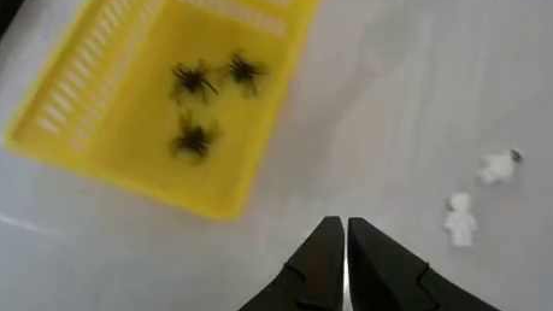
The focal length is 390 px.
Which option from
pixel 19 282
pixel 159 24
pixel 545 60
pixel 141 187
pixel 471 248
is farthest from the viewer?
pixel 545 60

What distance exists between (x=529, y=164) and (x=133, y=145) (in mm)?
269

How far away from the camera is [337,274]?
0.070 metres

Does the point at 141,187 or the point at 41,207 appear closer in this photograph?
the point at 141,187

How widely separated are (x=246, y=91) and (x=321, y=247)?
7.44 inches

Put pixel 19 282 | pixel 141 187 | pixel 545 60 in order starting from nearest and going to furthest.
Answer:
pixel 141 187
pixel 19 282
pixel 545 60

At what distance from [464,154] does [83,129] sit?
0.797 feet

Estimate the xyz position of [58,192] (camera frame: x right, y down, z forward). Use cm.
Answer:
(-12.6, 2.1, 23.6)

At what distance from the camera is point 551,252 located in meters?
0.246

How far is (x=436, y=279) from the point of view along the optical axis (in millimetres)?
67

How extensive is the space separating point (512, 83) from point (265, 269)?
0.231 meters

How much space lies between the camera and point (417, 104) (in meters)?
0.273

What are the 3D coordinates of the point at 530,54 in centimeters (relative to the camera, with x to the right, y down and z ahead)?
(20.3, -8.1, 29.5)

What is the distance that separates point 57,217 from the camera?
23.1 cm

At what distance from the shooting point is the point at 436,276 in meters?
0.069

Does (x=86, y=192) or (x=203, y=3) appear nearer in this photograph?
(x=86, y=192)

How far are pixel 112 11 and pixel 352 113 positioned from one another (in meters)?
0.158

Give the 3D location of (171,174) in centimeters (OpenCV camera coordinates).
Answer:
(-6.1, 1.1, 23.7)

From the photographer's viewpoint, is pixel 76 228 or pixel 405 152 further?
pixel 405 152

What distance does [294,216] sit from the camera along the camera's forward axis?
242 mm

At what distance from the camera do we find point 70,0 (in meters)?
0.276

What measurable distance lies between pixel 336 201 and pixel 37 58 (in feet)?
0.689

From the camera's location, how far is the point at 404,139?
0.864ft
